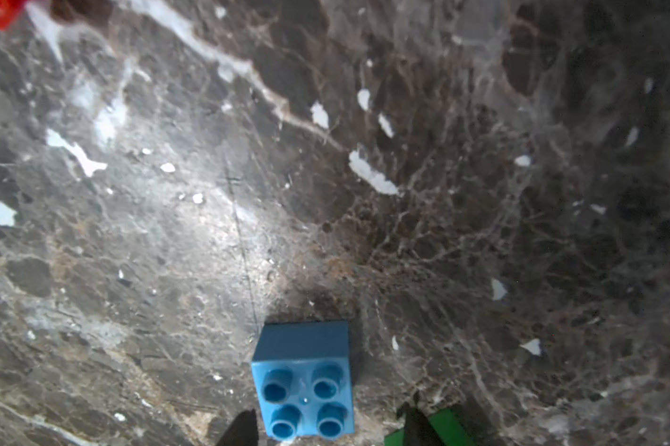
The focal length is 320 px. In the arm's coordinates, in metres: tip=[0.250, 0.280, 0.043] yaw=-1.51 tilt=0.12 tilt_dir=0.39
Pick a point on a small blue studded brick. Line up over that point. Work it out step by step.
Small blue studded brick: pixel (302, 380)
Where the gripper would land: (326, 402)
Error right in the picture ≈ -0.009 m
Error up in the picture ≈ 0.006 m
Picture right, in the arm's axes = (cos(yaw), sin(yaw)) = (cos(-1.51), sin(-1.51)) = (0.061, -0.998)
Picture up, in the arm's axes = (-sin(yaw), cos(yaw)) = (0.998, 0.061)
Move = error right · picture right + error up · picture up = -0.009 · (0.061, -0.998) + 0.006 · (0.998, 0.061) = (0.005, 0.009) m
Goal = tip + move = (0.250, 0.280) + (0.005, 0.009) = (0.255, 0.289) m
Distance to move = √(0.005² + 0.009²) = 0.010 m
Lined up already (within 0.02 m)? 0.010 < 0.02, so yes
